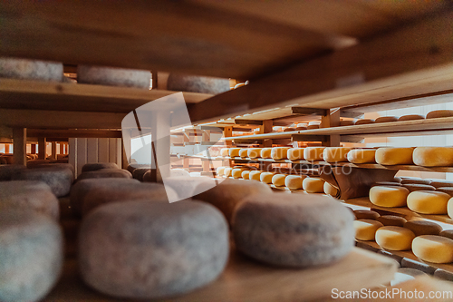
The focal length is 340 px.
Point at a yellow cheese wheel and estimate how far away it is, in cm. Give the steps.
Location: (394, 238)
Endpoints: (376, 236), (412, 239)
Size in pixels = √((412 − 376)² + (239 − 236)²) = 36 px
Physical size ≈ 21.7 cm
Distance from the camera = focal length × physical size / size in pixels = 340 × 21.7 / 36 = 204.9 cm
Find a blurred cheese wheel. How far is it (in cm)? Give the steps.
Location: (428, 202)
Endpoints: (408, 200), (447, 202)
Size in pixels = √((447 − 408)² + (202 − 200)²) = 39 px
Physical size ≈ 21.7 cm
Distance from the camera = focal length × physical size / size in pixels = 340 × 21.7 / 39 = 189.2 cm
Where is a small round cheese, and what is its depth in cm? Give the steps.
Location: (389, 196)
Endpoints: (370, 195), (407, 196)
Size in pixels = √((407 − 370)² + (196 − 195)²) = 37 px
Physical size ≈ 22.8 cm
Distance from the camera = focal length × physical size / size in pixels = 340 × 22.8 / 37 = 209.5 cm
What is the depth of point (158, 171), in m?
1.319
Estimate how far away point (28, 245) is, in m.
0.682
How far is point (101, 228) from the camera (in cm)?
69.3
